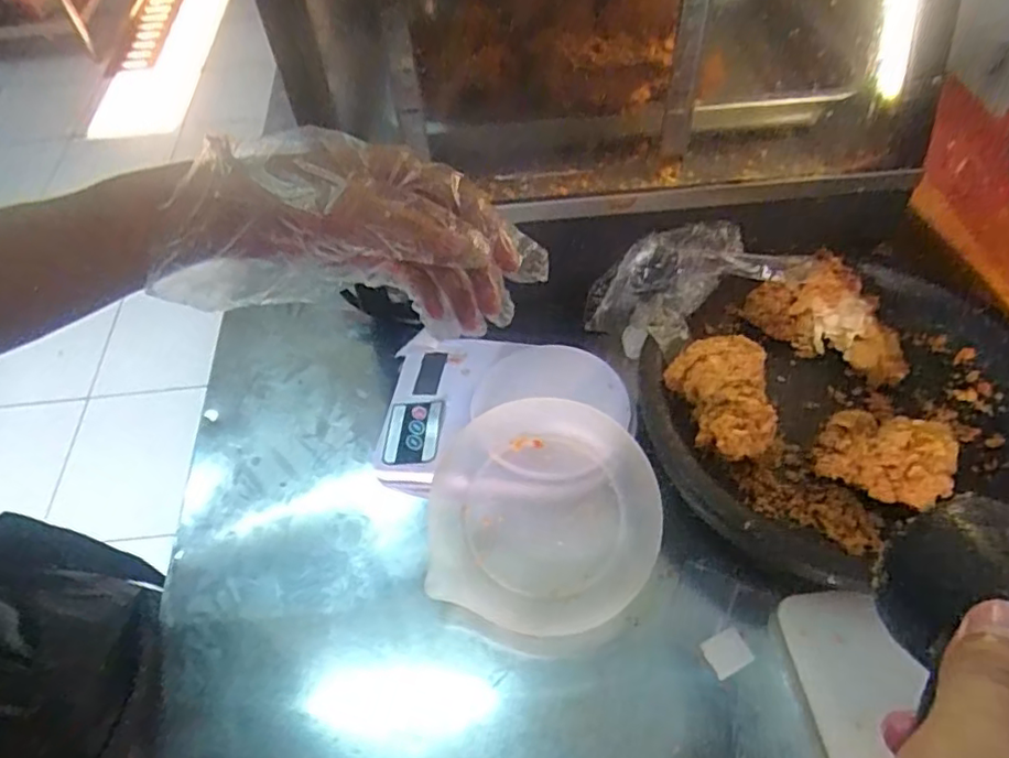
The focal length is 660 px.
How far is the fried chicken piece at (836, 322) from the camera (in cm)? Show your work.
Opposite edges: (759, 284), (905, 375)
True size ≈ 13.9 cm
Size in the image = sqrt((905 - 759)^2 + (375 - 284)^2) = 172 px
Distance = focal length * true size / size in the image = 660 * 13.9 / 172 = 53.3 cm
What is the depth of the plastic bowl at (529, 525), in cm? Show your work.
Opposite edges: (543, 397), (543, 655)
True size ≈ 18.5 cm
Size in the image = 655 - 397 = 258 px
Distance = focal length * true size / size in the image = 660 * 18.5 / 258 = 47.3 cm
